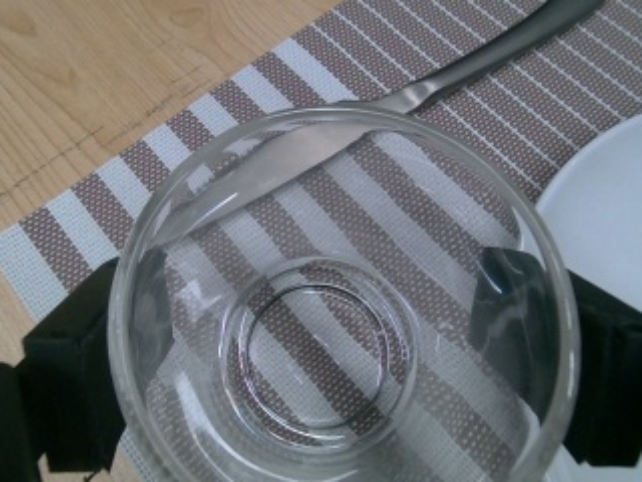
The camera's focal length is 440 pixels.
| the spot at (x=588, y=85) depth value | 19.5 cm. |
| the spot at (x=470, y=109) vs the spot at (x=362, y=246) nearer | The spot at (x=362, y=246). |
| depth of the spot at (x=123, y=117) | 17.4 cm. |
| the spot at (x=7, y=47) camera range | 18.2 cm. |
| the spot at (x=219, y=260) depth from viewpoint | 14.5 cm. |
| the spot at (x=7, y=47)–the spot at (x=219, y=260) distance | 14.6 cm. |
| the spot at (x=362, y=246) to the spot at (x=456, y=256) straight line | 3.3 cm. |
